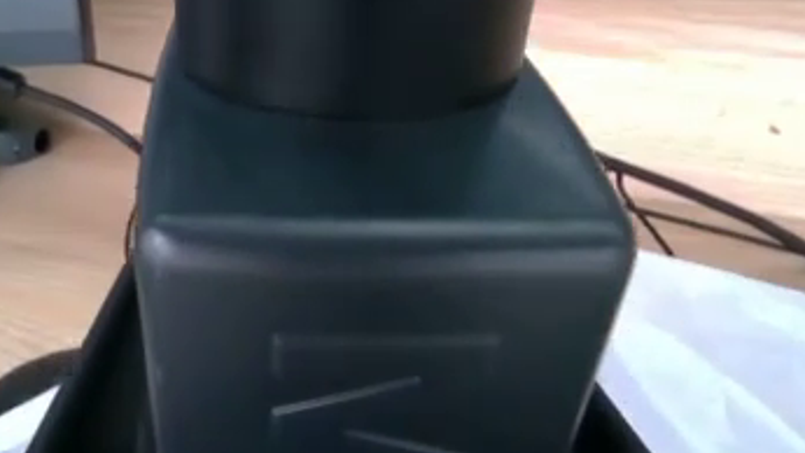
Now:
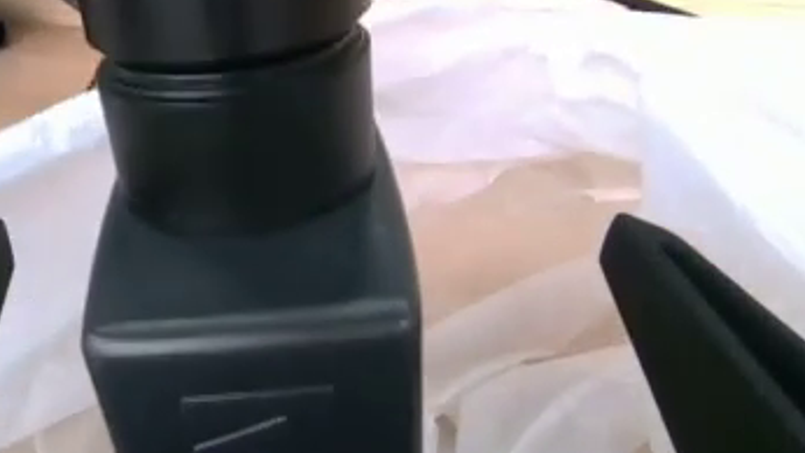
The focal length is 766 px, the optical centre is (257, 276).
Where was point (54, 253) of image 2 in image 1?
hidden
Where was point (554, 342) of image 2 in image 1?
out of view
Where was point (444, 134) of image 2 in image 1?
hidden
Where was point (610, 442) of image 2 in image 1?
out of view
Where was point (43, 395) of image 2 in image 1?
out of view
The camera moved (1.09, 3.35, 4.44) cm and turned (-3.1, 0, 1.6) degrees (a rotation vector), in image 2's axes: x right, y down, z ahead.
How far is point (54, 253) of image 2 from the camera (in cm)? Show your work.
Same point in image 1: hidden, so can't triangulate
Depth by eye ≈ 14.7 cm
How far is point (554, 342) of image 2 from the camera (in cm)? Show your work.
Same point in image 1: out of view, so can't triangulate
Depth by eye ≈ 17.4 cm
